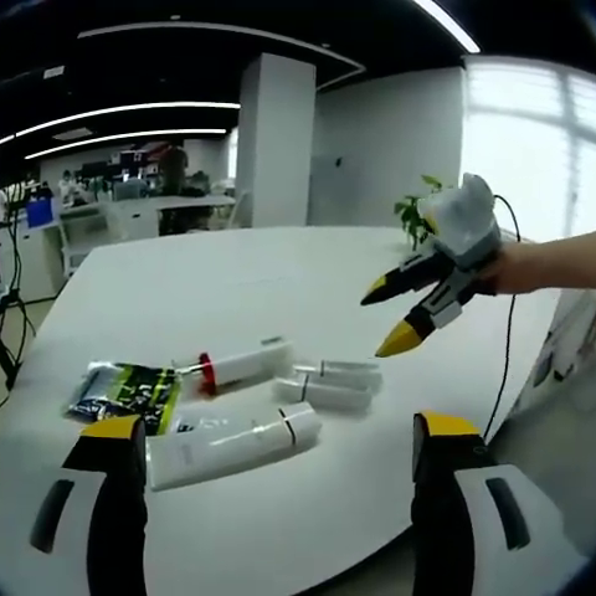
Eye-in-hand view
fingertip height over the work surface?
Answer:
about 15.7 cm
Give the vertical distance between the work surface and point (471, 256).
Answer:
about 21.5 cm
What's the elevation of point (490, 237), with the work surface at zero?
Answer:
about 23.7 cm
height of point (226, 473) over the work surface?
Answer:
about 0.0 cm
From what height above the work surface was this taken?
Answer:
about 25.8 cm
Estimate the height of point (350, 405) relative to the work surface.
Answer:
about 0.0 cm
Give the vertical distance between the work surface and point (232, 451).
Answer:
about 2.0 cm
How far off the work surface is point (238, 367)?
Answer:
about 2.6 cm
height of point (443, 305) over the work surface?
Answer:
about 16.2 cm
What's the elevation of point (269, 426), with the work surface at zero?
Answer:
about 3.0 cm
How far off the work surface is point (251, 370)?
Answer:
about 1.7 cm
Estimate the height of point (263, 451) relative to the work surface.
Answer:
about 1.6 cm
